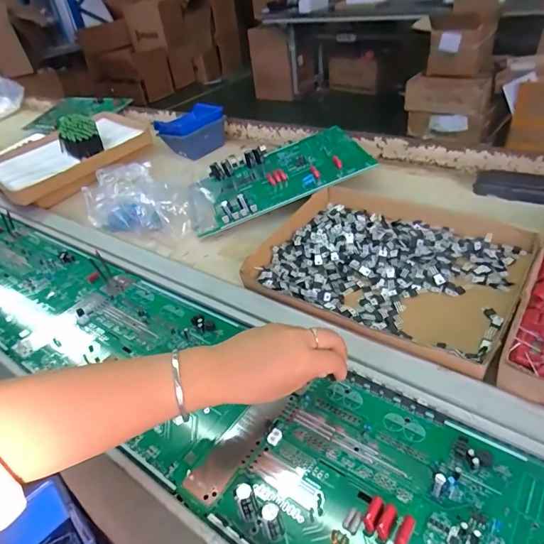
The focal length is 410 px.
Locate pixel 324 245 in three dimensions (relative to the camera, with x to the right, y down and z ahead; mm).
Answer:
(74, -37, 575)

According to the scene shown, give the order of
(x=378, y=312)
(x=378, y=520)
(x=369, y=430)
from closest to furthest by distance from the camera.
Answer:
(x=378, y=520), (x=369, y=430), (x=378, y=312)

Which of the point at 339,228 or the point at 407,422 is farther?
the point at 339,228

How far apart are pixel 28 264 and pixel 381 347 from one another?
0.588 m

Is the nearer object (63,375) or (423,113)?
(63,375)

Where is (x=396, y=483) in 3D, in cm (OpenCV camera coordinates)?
(10.0, 17.1, 33.2)

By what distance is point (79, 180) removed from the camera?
0.883 m

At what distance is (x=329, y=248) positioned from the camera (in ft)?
1.859

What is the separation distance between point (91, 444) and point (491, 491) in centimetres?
31.1

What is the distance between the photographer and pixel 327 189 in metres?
0.658

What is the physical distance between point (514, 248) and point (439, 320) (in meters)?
0.161

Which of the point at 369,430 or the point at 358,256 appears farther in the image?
the point at 358,256

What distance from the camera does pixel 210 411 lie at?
40.5cm

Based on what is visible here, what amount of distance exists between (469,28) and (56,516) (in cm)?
289.0

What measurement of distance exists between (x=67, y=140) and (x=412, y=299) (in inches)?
31.53

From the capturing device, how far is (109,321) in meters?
0.540

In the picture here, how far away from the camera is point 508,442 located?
34.7 centimetres

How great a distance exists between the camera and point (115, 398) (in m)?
0.318

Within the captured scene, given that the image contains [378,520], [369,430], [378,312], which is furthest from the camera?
[378,312]

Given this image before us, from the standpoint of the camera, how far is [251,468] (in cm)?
35.8

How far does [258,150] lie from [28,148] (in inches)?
24.92

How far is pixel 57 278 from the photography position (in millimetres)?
638

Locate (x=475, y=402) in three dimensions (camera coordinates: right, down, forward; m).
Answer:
(0.184, 0.118, 0.373)
